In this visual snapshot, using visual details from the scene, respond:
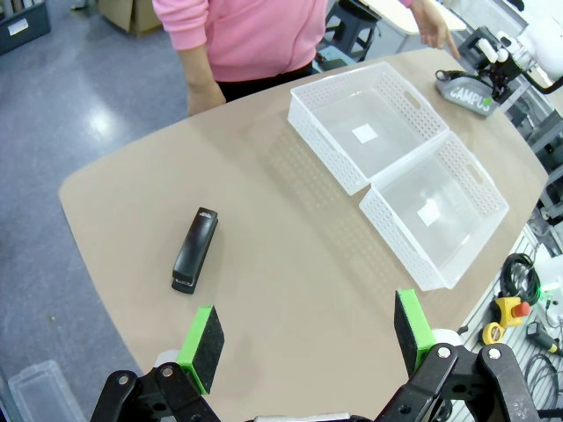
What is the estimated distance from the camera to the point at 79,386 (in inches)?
38.60

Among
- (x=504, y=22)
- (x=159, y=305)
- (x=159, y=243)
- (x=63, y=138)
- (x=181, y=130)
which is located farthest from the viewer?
(x=504, y=22)

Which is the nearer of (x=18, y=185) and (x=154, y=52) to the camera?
(x=18, y=185)

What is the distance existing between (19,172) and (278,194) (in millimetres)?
1590

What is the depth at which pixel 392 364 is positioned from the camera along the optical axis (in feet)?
1.474

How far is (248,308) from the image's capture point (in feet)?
1.438

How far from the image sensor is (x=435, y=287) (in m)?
0.472

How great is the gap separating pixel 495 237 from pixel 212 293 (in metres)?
0.616

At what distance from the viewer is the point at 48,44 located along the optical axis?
5.503 feet

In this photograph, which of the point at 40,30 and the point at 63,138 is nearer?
the point at 63,138

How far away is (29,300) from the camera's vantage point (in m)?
1.058

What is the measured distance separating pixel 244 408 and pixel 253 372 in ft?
0.177

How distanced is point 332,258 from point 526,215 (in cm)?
60.7

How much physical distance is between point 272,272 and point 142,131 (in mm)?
1407

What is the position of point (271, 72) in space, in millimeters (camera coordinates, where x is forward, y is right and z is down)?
(761, -28, -367)

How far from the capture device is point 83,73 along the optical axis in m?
1.627

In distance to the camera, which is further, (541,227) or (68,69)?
(541,227)

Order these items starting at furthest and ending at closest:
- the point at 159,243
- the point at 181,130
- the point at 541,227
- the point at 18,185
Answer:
the point at 541,227 > the point at 18,185 > the point at 181,130 > the point at 159,243

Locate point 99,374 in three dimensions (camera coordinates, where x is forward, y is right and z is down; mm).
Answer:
(1030, -738, 644)

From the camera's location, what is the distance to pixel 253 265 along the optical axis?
0.466 meters

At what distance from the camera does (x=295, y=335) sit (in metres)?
0.437

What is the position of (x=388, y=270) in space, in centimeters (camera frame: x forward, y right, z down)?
(51.6, 18.0, 9.2)

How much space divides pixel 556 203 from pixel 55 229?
11.090 ft
